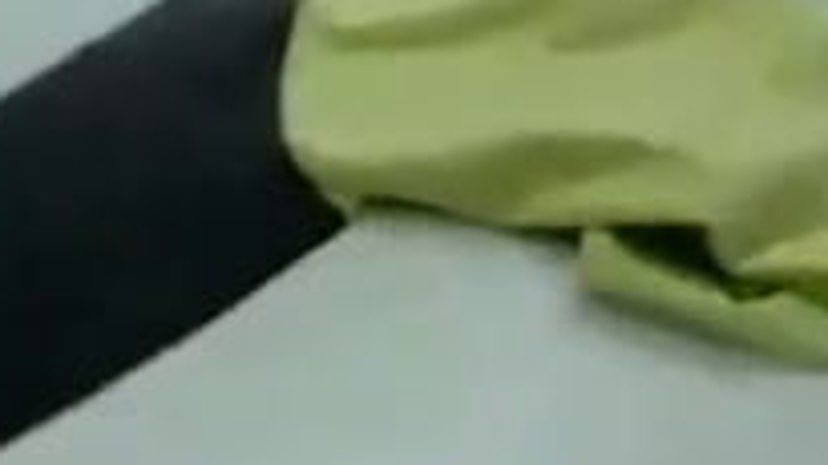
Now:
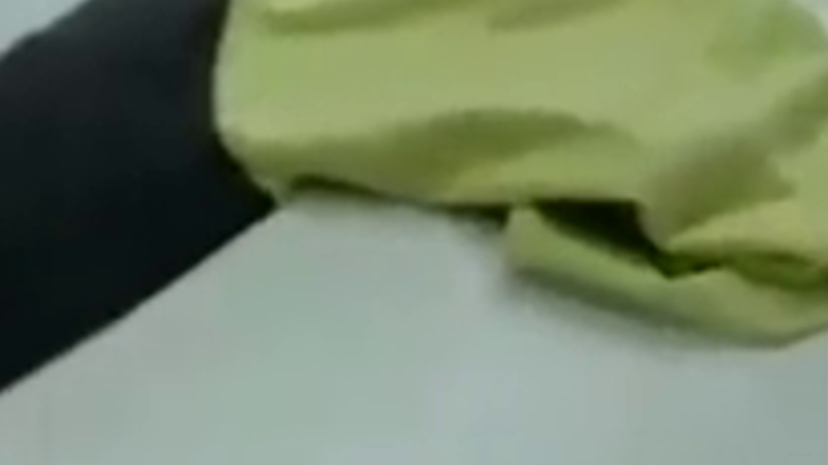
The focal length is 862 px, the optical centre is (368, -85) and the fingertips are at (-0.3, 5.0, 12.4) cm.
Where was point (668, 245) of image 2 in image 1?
[736, 269]
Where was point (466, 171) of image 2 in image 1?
[538, 193]
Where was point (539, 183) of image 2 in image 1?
[612, 207]
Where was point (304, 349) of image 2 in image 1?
[378, 369]
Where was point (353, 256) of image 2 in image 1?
[423, 275]
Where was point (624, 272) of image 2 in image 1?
[693, 296]
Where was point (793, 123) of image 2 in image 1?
out of view
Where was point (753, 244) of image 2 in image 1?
[817, 269]
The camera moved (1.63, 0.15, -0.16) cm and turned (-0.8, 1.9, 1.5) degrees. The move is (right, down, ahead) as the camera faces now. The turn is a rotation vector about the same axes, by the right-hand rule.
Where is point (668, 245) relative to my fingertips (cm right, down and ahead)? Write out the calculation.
Same point in image 1: (736, 269)
Lens distortion: too large to triangulate
Depth by eye ≈ 23.6 cm
Right of the camera ≈ 9.1 cm
Down from the camera ≈ 10.0 cm
Offset = (right, down, depth) - fingertips = (9.1, 10.0, 23.6) - (-0.3, 5.0, 12.4) = (9.4, 5.0, 11.2) cm
Between the fingers? no
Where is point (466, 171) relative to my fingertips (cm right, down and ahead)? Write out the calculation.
Same point in image 1: (538, 193)
Lens distortion: too large to triangulate
Depth by eye ≈ 27.4 cm
Right of the camera ≈ 3.2 cm
Down from the camera ≈ 8.4 cm
Offset = (right, down, depth) - fingertips = (3.2, 8.4, 27.4) - (-0.3, 5.0, 12.4) = (3.5, 3.4, 15.0) cm
Between the fingers? no
